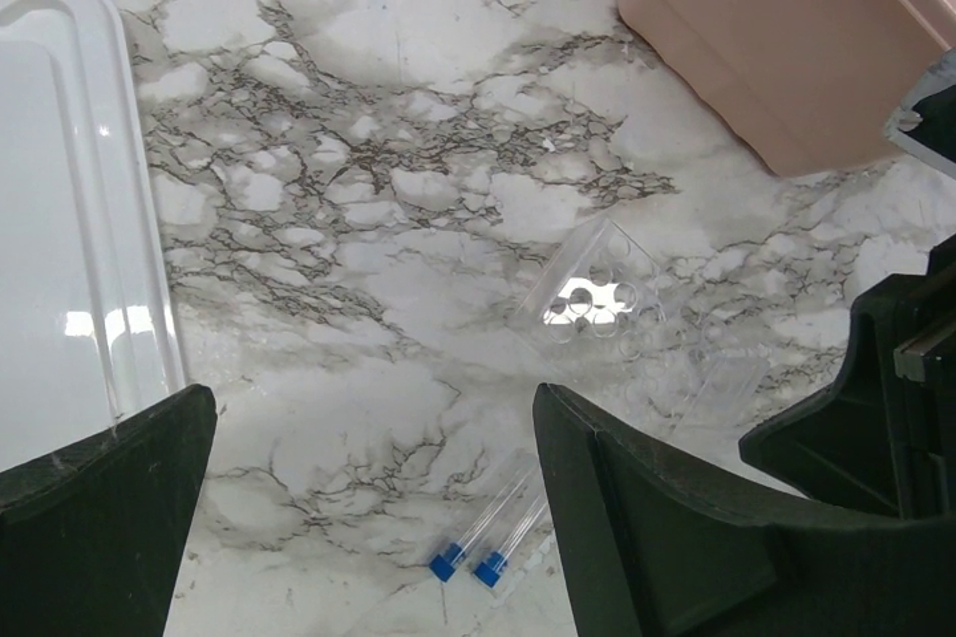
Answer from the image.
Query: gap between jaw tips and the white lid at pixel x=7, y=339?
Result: 21 cm
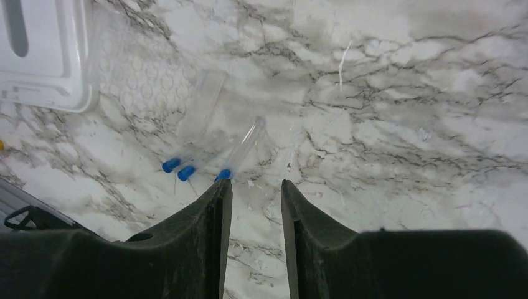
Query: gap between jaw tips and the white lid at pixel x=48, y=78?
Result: 33 cm
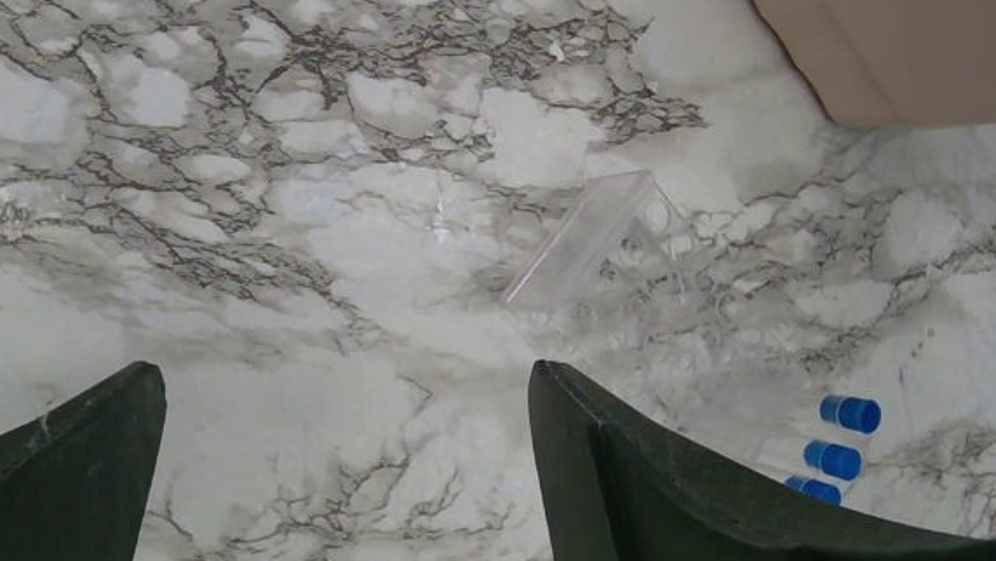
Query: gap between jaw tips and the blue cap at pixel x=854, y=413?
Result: 23 cm
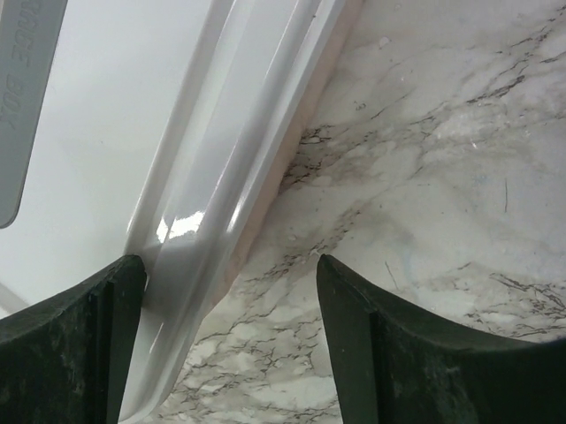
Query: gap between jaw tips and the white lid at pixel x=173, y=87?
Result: 7 cm
